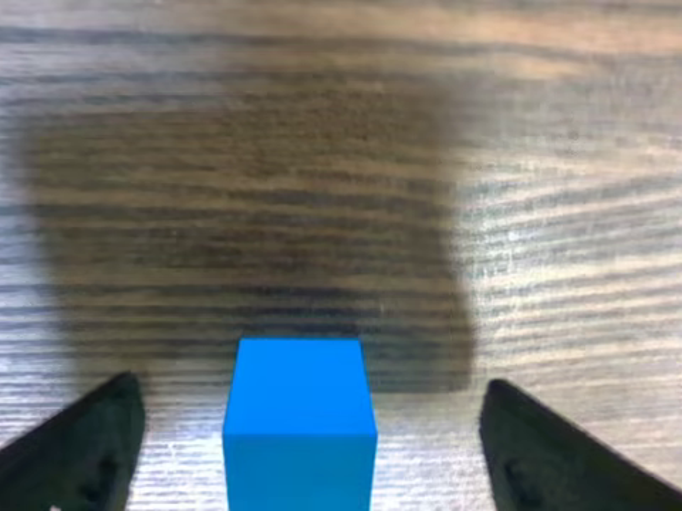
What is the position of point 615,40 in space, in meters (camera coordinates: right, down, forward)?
(0.047, -0.037, 0.082)

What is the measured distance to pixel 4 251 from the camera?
0.09 meters

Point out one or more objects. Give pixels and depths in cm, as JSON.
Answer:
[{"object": "blue cube", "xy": [300, 386], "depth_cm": 8.5}]

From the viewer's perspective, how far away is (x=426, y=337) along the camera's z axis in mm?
102

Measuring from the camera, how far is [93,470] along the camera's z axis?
0.259 feet

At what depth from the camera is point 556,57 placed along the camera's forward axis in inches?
3.23

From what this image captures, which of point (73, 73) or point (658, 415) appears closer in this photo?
point (73, 73)

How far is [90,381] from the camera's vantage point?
3.92 inches

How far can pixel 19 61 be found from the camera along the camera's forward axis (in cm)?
7.3

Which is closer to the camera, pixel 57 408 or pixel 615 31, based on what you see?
pixel 615 31

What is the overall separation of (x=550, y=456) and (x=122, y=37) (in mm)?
96

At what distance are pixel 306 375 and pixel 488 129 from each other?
5.6cm

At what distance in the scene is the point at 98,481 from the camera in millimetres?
82

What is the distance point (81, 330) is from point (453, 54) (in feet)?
0.29

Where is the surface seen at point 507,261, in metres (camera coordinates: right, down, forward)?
(0.034, 0.001, 0.097)

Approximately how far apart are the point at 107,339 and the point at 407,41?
0.08 meters

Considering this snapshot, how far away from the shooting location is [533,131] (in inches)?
3.42
